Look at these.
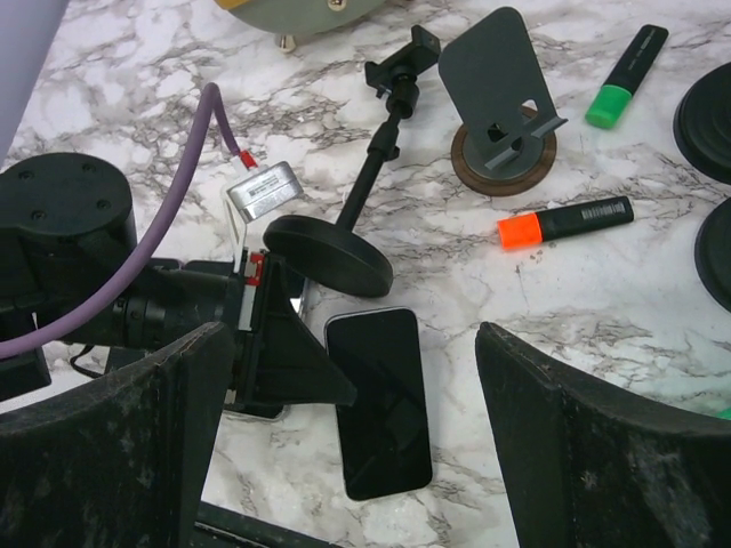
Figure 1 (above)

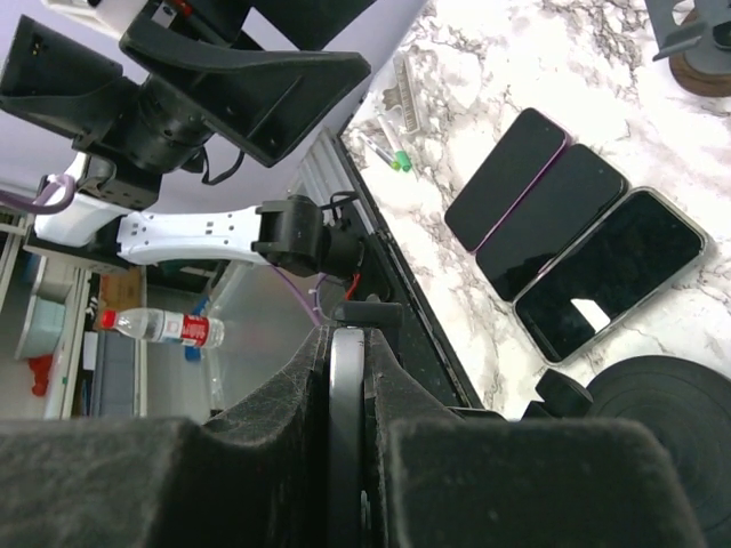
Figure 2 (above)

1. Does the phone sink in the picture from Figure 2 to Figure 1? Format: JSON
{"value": "yes"}
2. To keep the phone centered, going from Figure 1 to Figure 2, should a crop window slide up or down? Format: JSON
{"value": "up"}
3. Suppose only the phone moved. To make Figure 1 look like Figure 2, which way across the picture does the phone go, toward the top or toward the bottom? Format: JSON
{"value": "toward the top"}
